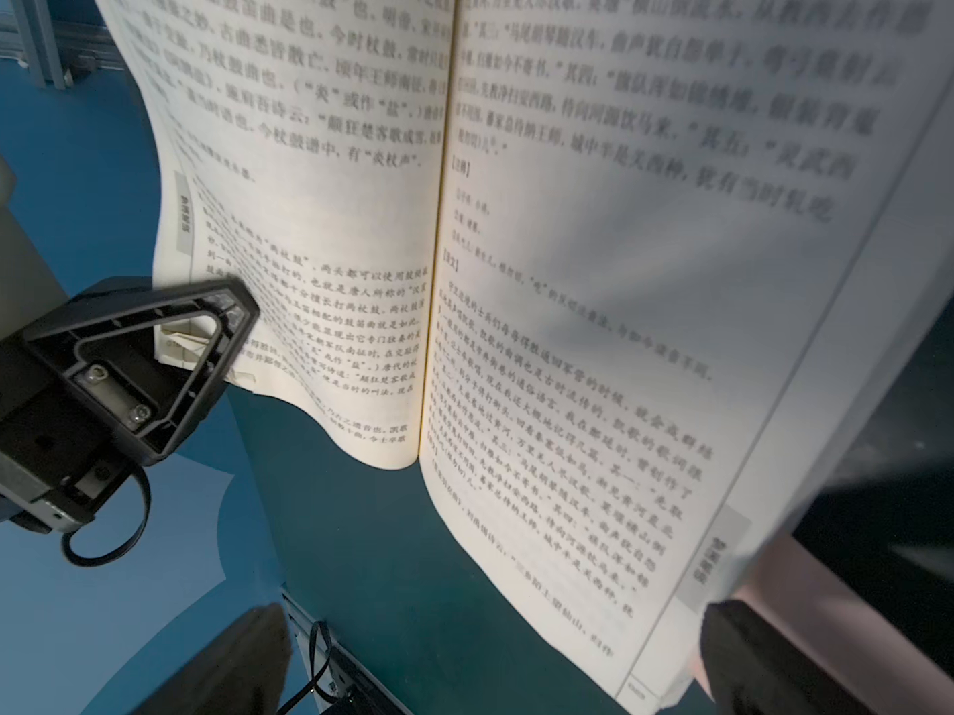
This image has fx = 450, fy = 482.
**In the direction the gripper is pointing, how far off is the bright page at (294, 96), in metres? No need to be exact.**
0.07

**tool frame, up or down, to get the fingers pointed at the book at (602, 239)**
up

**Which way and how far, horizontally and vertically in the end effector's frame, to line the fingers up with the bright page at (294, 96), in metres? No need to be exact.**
left by 0.05 / up by 0.10

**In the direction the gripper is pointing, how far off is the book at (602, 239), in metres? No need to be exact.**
0.05

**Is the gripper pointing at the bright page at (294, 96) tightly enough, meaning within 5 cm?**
No

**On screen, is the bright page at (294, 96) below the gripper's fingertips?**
No

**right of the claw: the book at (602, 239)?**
Yes

